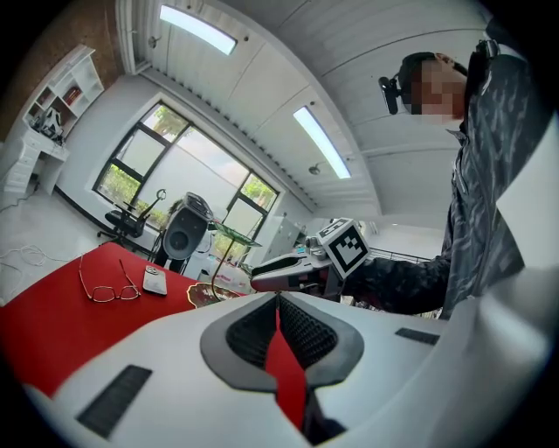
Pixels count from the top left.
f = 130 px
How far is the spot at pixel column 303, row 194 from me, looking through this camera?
roughly 11.8 ft
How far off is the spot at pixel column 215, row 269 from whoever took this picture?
roughly 7.6 ft
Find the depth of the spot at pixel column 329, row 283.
roughly 0.6 ft
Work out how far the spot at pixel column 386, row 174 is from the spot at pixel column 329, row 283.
roughly 8.3 ft
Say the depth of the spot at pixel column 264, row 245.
roughly 9.2 ft
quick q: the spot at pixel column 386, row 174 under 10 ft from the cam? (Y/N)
Y
